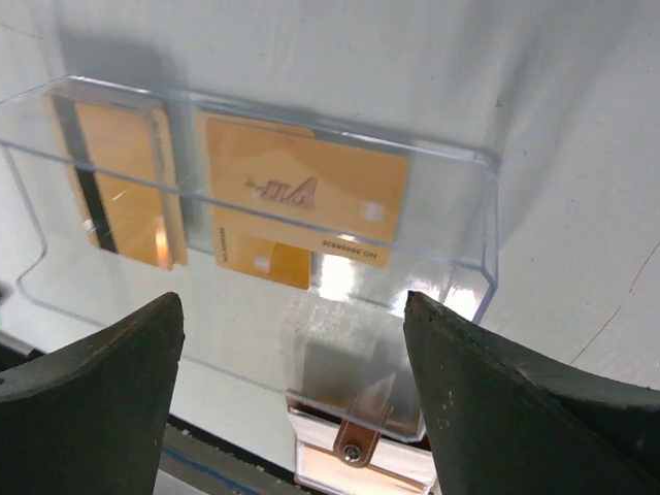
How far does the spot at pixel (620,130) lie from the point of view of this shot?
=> 5.8 inches
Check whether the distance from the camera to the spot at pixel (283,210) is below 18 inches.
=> yes
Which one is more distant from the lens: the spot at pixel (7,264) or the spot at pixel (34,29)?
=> the spot at pixel (7,264)
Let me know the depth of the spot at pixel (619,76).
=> 5.5 inches
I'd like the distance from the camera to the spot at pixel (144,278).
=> 10.8 inches
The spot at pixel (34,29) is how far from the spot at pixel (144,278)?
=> 5.8 inches
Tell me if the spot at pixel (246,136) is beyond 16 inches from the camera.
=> no
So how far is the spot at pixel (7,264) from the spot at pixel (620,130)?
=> 15.2 inches
